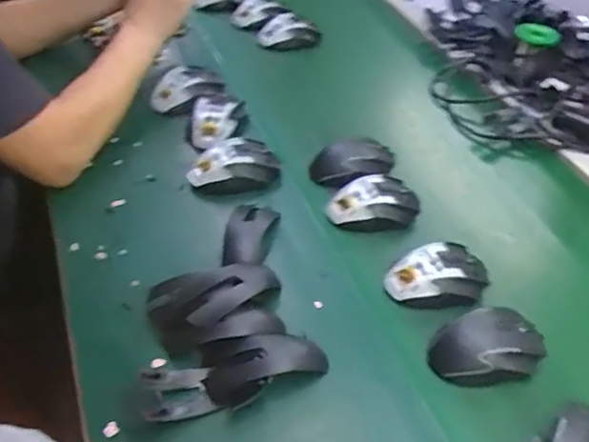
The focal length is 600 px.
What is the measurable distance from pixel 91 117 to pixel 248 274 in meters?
0.255

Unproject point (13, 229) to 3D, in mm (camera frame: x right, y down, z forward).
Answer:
(-333, 10, 716)

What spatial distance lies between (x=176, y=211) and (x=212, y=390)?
281 millimetres

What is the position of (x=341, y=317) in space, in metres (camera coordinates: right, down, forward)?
(0.053, 0.110, 0.683)

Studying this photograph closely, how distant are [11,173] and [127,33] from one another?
251mm

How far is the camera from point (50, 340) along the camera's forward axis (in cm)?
84.4

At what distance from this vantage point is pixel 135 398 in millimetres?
538

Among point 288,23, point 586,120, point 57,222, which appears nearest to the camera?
point 57,222

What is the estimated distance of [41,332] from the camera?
83.1 centimetres

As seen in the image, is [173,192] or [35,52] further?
[35,52]

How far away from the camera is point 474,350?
584mm

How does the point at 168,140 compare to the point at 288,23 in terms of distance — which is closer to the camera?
the point at 168,140

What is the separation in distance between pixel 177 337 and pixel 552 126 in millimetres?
636

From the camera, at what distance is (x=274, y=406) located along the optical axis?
1.812 ft

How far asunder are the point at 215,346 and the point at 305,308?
0.444 feet

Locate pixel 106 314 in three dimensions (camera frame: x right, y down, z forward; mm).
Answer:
(-198, 99, 633)

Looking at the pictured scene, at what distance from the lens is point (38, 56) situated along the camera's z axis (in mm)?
992

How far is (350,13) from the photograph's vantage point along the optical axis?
4.456 feet

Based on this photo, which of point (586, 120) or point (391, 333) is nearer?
point (391, 333)

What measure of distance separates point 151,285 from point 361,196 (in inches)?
10.85

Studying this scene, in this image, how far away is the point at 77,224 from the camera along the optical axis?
28.66 inches

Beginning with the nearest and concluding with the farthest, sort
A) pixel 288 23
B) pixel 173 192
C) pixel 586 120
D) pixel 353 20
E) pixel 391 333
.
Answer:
pixel 391 333 → pixel 173 192 → pixel 586 120 → pixel 288 23 → pixel 353 20

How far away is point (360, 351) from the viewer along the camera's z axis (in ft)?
2.135
